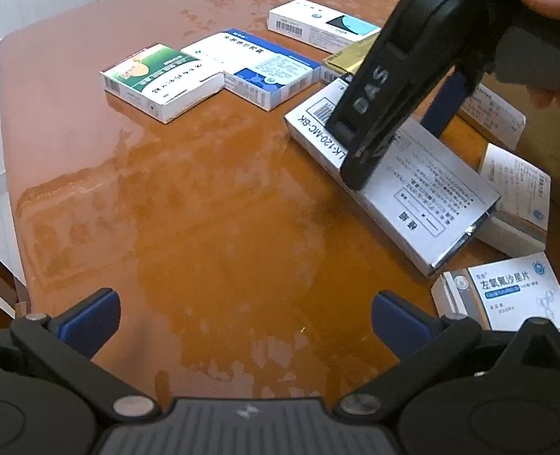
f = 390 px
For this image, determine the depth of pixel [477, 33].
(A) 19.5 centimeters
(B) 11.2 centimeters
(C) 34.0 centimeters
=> B
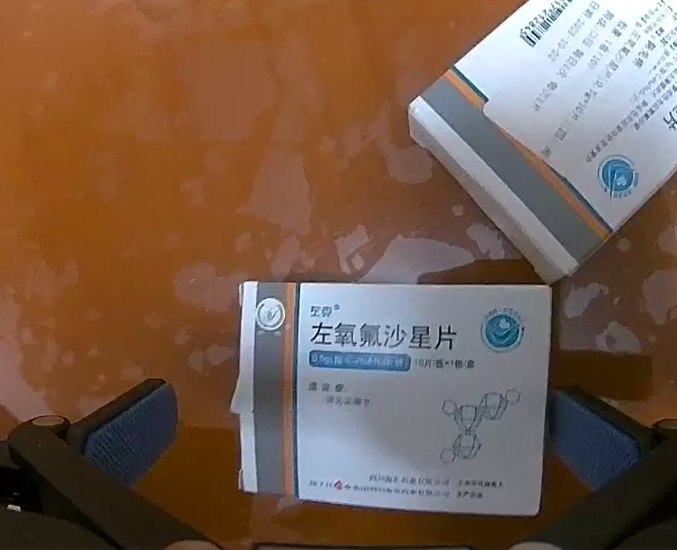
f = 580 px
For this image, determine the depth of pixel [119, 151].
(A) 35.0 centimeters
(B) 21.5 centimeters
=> B
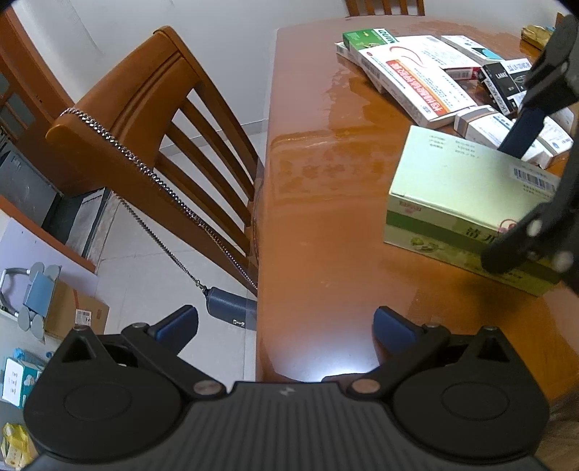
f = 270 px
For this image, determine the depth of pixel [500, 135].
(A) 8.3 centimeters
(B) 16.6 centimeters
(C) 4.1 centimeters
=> B
